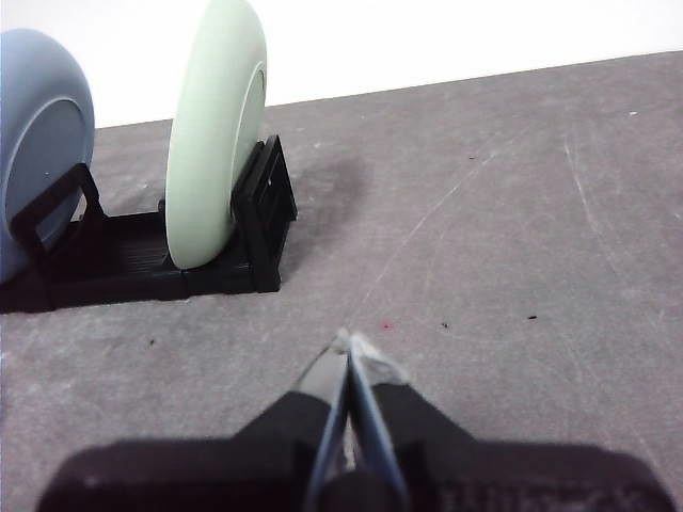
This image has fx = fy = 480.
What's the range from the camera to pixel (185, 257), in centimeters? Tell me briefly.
From where the picture was taken, pixel (185, 257) is about 32 centimeters away.
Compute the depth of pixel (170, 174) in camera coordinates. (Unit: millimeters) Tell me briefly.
In camera coordinates, pixel (170, 174) has a depth of 267 millimeters.
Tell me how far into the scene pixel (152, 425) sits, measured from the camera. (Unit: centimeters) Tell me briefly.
Pixel (152, 425) appears at a camera distance of 27 centimeters.
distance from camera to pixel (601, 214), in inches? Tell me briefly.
The distance from the camera to pixel (601, 214) is 15 inches.
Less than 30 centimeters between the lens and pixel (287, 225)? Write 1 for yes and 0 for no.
0
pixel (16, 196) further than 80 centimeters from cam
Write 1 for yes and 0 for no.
0
